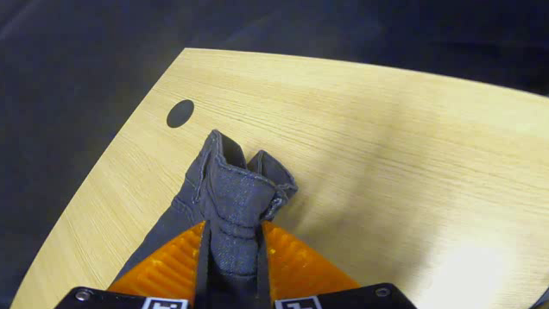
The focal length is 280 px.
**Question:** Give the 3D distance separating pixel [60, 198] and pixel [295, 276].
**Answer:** roughly 54.5cm

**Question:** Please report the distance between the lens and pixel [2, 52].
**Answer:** roughly 23.4cm

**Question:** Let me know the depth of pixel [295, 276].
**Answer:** roughly 10.5cm

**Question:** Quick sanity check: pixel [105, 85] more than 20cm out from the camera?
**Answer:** yes

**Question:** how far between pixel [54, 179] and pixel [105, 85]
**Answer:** roughly 23.4cm

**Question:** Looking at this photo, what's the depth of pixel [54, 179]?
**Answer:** roughly 40.8cm

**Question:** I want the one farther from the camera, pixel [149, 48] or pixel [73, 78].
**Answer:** pixel [149, 48]

